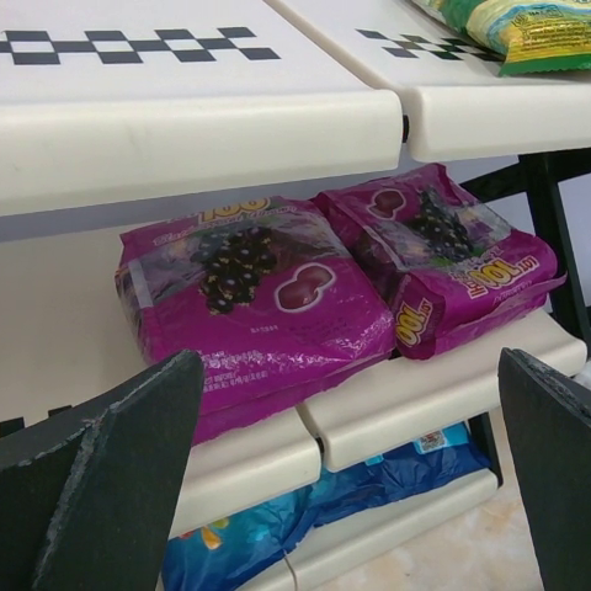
(1) What sign is the top tier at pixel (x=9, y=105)'s horizontal offset from centre if rightward counts as positive, negative or positive?
Solution: negative
(2) Would moving the gripper right in the camera's view bring it closer to the top tier?
Solution: no
